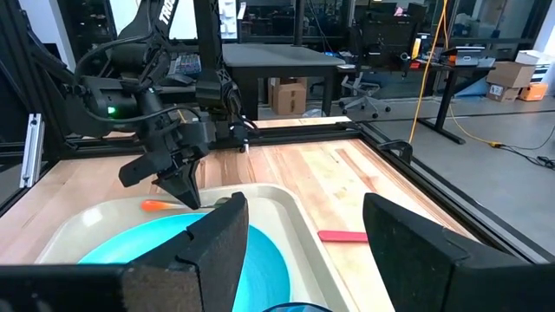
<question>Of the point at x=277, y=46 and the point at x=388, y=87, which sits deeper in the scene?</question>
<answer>the point at x=388, y=87</answer>
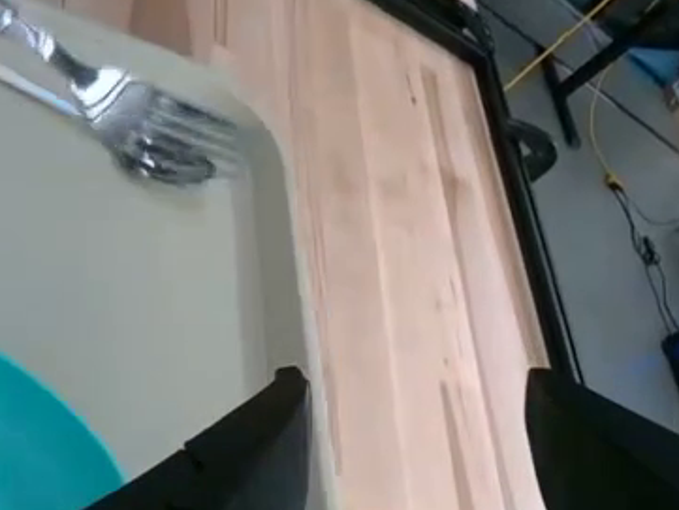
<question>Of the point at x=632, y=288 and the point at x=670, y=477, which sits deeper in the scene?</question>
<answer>the point at x=632, y=288</answer>
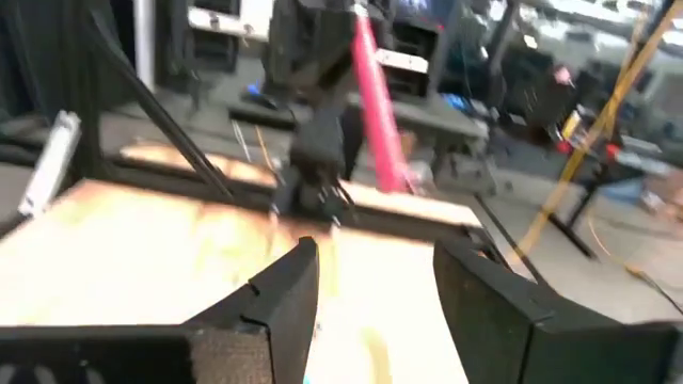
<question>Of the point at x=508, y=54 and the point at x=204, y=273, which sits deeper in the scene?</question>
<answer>the point at x=508, y=54</answer>
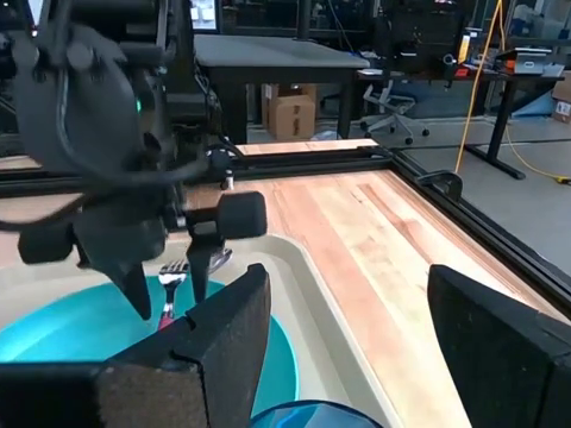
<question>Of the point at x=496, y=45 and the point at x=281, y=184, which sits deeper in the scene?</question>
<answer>the point at x=496, y=45</answer>
